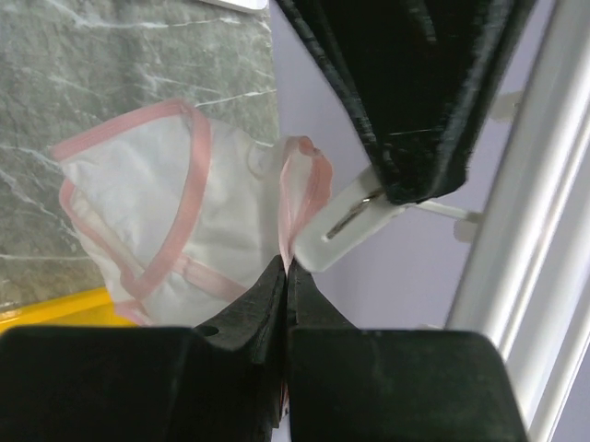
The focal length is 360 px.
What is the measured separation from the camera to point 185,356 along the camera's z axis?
3.3 centimetres

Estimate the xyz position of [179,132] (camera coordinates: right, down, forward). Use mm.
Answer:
(-60, -43, 177)

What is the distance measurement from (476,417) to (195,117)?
0.572 ft

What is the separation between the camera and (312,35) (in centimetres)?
8.4

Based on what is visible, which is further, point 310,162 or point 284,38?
point 284,38

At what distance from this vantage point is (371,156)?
0.092 m

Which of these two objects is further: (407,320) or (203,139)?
(407,320)

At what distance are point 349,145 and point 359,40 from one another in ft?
1.426

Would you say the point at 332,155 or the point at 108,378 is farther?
the point at 332,155

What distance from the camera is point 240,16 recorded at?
0.504m

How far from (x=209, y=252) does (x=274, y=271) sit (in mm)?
54

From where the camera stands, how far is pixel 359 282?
1.803 feet

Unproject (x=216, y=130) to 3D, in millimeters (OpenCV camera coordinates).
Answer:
(-42, -43, 177)

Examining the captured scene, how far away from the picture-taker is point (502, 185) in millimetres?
94

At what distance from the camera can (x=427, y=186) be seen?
0.288 feet

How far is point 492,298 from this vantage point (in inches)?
3.69

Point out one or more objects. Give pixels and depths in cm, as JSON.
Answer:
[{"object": "clip", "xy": [346, 226], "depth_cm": 10.8}, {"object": "underwear", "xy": [166, 212], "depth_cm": 17.1}]

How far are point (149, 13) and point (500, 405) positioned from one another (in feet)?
1.659
